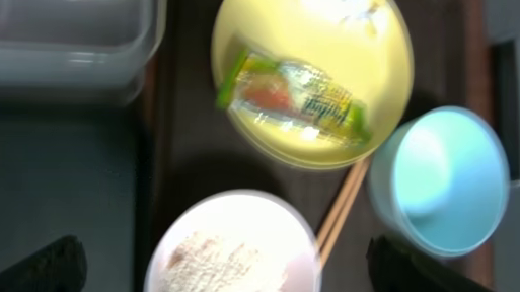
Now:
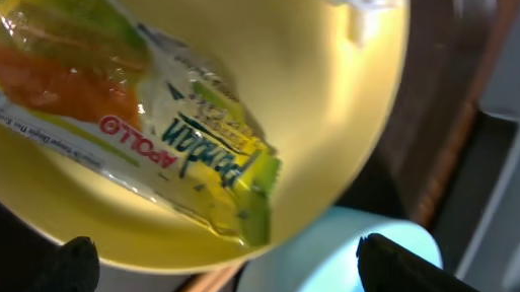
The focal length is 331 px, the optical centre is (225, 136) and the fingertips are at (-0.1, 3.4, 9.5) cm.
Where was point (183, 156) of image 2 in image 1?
[314, 116]
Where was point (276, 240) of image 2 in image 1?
[376, 145]
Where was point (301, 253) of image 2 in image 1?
[389, 149]
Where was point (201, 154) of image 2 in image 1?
[322, 113]
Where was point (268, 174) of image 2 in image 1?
[358, 114]
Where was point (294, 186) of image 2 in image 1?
[377, 116]
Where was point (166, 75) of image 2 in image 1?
[293, 84]
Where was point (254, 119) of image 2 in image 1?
[341, 91]
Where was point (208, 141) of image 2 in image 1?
[323, 106]
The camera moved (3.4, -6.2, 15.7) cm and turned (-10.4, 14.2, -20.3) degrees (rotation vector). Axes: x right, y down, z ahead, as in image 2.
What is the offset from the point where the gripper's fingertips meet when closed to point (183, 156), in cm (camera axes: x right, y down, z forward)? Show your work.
Match in image 1: (314, 116)
Lens distortion: small
Without the rotation = (314, 116) rotated by (10.4, -14.2, 20.3) degrees = (244, 75)
Shift in y = 75 - 156 = -81 px
Pixels from centre = 75 - 136 = -61 px
Depth = (focal length * move down - pixels from centre * move ahead) / shift = (331 * (-6.2) - (-61) * 15.7) / (-81) = (-2052.2 - (-957.7)) / (-81) = -1094.5 / (-81) = 13.5 cm
Right of the camera = (x - centre x) * depth / focal length = (183 - 225) * 13.5 / 331 = -1.7 cm
Down from the camera = (y - centre y) * depth / focal length = (156 - 136) * 13.5 / 331 = 0.8 cm
From the fingertips = (right, down, depth) - fingertips = (-1.7, 0.8, 13.5) - (-0.1, 3.4, 9.5) = (-1.6, -2.6, 4.0) cm
Would the fingertips close on that exact spot? no
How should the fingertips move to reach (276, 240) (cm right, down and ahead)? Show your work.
Match in image 1: (376, 145)
Lens distortion: small
Without the rotation = (376, 145) rotated by (10.4, -14.2, 20.3) degrees = (285, 122)
Shift in y = 122 - 240 = -118 px
Pixels from centre = 122 - 136 = -14 px
Depth = (focal length * move down - pixels from centre * move ahead) / shift = (331 * (-6.2) - (-14) * 15.7) / (-118) = (-2052.2 - (-219.8)) / (-118) = -1832.4 / (-118) = 15.5 cm
Right of the camera = (x - centre x) * depth / focal length = (276 - 225) * 15.5 / 331 = 2.4 cm
Down from the camera = (y - centre y) * depth / focal length = (240 - 136) * 15.5 / 331 = 4.9 cm
From the fingertips = (right, down, depth) - fingertips = (2.4, 4.9, 15.5) - (-0.1, 3.4, 9.5) = (2.5, 1.5, 6.0) cm
Would the fingertips close on that exact spot? no
